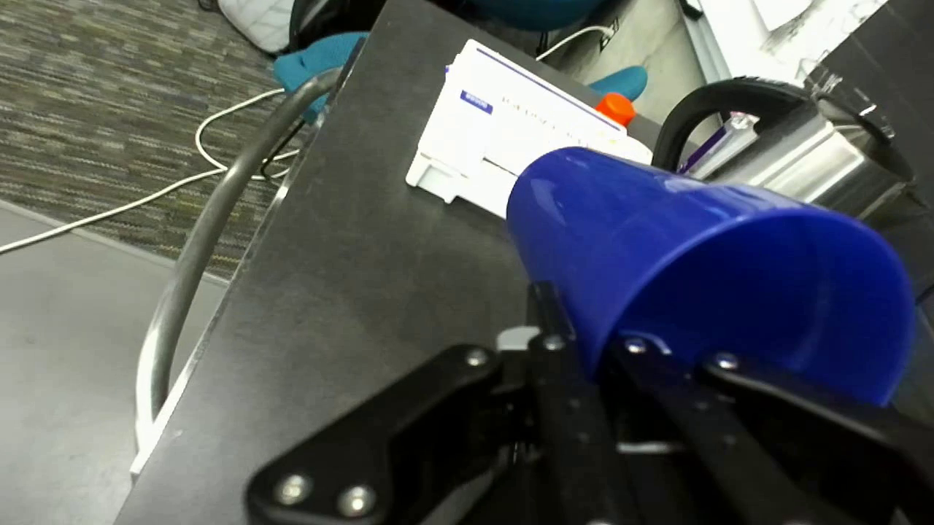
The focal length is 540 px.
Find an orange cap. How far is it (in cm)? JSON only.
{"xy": [617, 107], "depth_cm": 76.9}
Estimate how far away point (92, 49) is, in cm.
162.4
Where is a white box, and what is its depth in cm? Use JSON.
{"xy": [503, 116], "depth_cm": 55.9}
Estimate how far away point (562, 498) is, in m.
0.073
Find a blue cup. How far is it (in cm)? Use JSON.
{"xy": [605, 211], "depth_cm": 15.8}
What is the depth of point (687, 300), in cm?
20.4
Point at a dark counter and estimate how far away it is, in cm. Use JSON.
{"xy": [379, 292], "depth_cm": 44.2}
